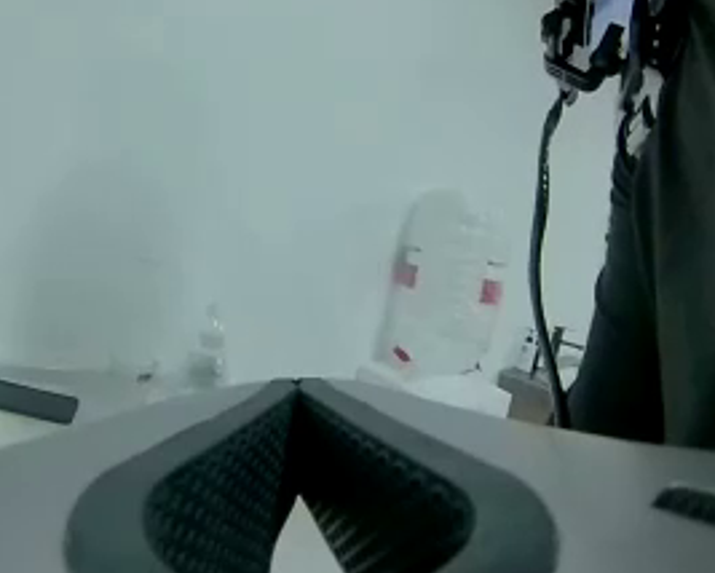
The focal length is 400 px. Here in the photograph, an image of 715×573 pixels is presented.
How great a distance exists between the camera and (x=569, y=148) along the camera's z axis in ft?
5.622

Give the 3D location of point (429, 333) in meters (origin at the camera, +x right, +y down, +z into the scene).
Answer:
(0.174, 0.115, 1.003)

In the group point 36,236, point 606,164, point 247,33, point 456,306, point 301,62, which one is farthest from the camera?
point 606,164

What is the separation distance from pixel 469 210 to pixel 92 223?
811 millimetres

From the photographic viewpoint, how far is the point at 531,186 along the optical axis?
1503 millimetres

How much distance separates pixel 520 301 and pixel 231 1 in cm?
144.1

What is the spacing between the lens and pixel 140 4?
52.5 centimetres

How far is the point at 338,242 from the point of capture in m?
0.935

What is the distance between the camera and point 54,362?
59.2 cm

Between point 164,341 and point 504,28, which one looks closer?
point 164,341

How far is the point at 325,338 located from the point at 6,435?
0.669 m

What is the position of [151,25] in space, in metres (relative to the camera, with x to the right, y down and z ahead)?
(-0.358, -0.450, 0.550)

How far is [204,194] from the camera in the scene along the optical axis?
701 millimetres

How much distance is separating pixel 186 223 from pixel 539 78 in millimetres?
1483

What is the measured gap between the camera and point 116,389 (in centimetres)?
63.4

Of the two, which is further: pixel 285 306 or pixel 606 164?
pixel 606 164

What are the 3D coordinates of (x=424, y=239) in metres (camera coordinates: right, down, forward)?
(0.168, -0.113, 1.011)

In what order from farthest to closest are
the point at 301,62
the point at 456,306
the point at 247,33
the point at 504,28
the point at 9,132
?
1. the point at 504,28
2. the point at 456,306
3. the point at 301,62
4. the point at 247,33
5. the point at 9,132

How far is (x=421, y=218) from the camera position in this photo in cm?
103.0

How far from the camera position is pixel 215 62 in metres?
0.646

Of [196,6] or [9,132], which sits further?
[196,6]

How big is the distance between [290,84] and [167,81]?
266 millimetres

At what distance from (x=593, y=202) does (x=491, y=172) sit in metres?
1.068
